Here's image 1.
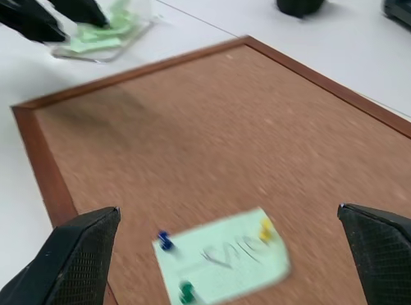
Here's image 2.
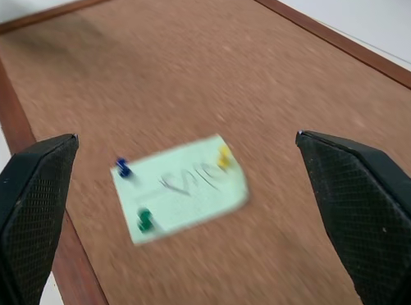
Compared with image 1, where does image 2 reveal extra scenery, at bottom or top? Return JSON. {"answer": "bottom"}
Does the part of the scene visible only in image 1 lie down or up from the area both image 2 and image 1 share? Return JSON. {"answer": "up"}
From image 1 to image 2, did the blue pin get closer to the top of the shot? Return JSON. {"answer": "yes"}
